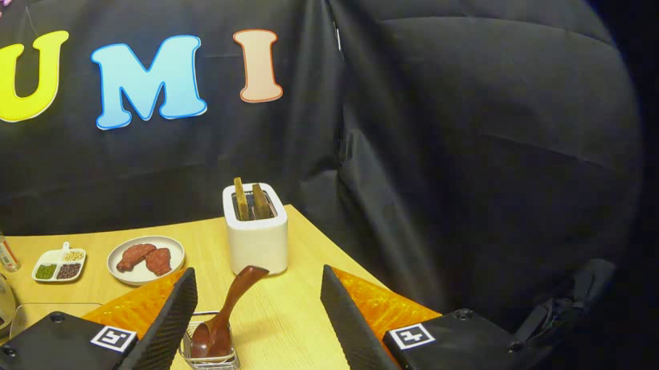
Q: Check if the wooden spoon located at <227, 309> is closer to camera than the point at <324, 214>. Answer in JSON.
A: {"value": true}
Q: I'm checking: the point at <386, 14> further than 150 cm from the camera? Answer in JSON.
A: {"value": false}
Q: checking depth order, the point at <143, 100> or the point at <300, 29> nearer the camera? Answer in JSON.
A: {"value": "point at <143, 100>"}
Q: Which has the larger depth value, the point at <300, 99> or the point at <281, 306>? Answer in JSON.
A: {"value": "point at <300, 99>"}
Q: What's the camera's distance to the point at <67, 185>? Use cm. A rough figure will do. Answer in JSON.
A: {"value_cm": 48}
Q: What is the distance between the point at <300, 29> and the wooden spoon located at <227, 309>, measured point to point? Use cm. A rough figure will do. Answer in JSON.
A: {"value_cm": 108}
